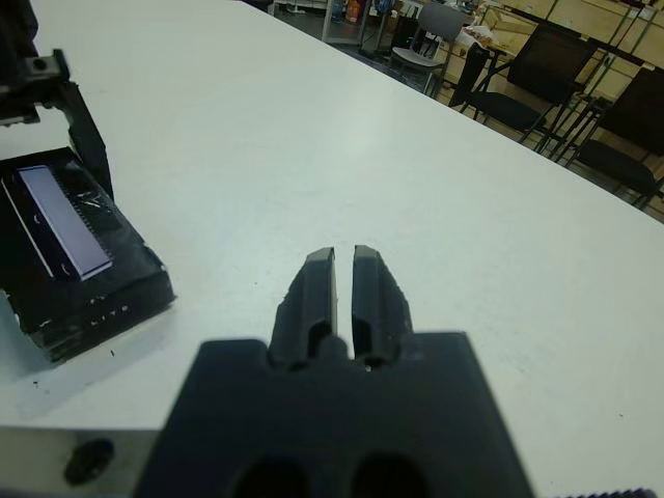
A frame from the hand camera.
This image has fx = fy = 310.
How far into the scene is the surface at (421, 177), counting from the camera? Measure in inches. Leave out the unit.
13.0
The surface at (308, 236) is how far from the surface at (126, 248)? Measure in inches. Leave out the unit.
4.4
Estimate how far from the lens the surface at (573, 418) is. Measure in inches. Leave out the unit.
6.7
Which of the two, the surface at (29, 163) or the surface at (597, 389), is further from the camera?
surface at (597, 389)
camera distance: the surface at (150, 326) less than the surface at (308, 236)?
yes
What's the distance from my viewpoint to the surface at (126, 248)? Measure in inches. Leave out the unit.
5.6
